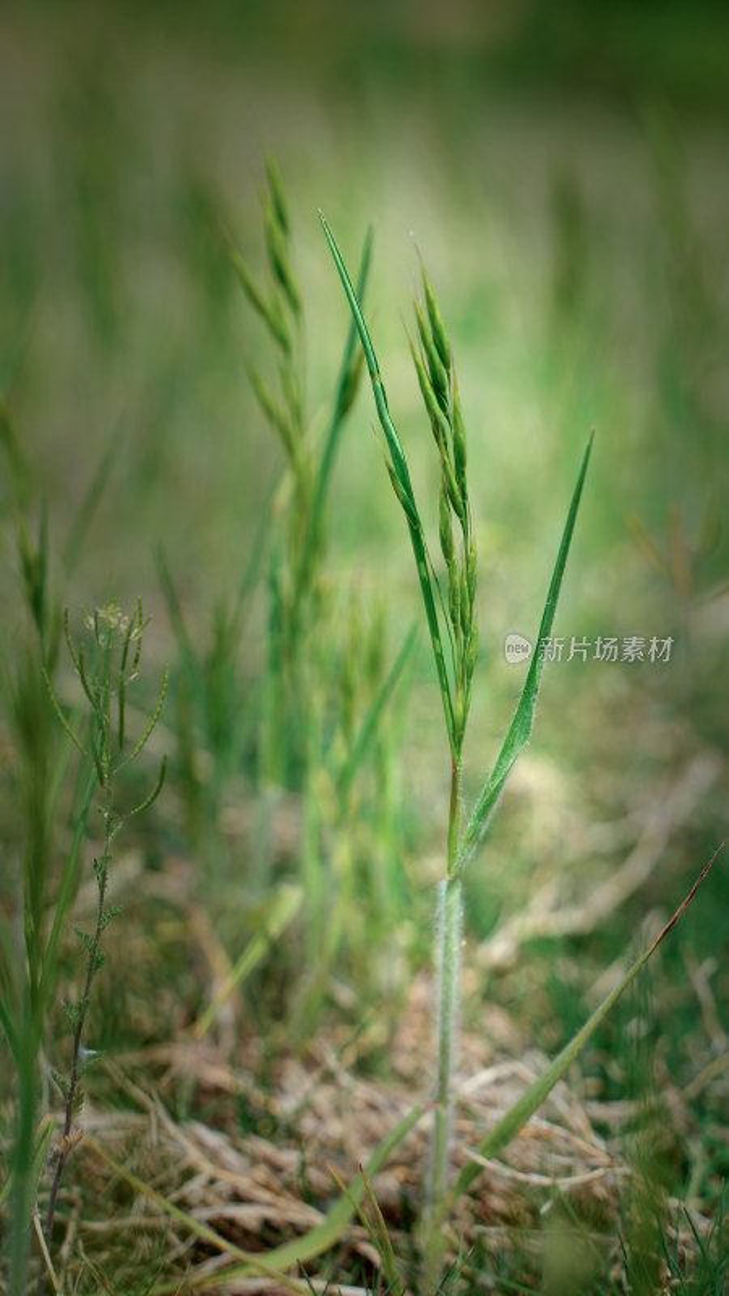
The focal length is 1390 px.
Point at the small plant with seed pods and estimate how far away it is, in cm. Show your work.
Position in the image: (102, 773)
Endpoints: (49, 1244), (117, 608)
Size in pixels = √((117 - 49)² + (1244 - 608)²) = 640 px
Physical size ≈ 9.7 cm
Depth = focal length × physical size / size in pixels = 1390 × 9.7 / 640 = 21.1 cm
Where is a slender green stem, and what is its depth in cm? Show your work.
Position in the image: (446, 1029)
Endpoints: (426, 1287), (456, 762)
Size in pixels = √((456 - 426)² + (1287 - 762)²) = 526 px
Physical size ≈ 8.4 cm
Depth = focal length × physical size / size in pixels = 1390 × 8.4 / 526 = 22.2 cm
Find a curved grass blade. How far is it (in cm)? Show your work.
Position in the image: (397, 480)
Endpoints: (319, 213), (451, 747)
Size in pixels = √((451 - 319)² + (747 - 213)²) = 550 px
Physical size ≈ 8.3 cm
Depth = focal length × physical size / size in pixels = 1390 × 8.3 / 550 = 21.0 cm
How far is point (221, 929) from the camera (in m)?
0.312
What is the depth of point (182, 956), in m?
0.312
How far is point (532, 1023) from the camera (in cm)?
29.9
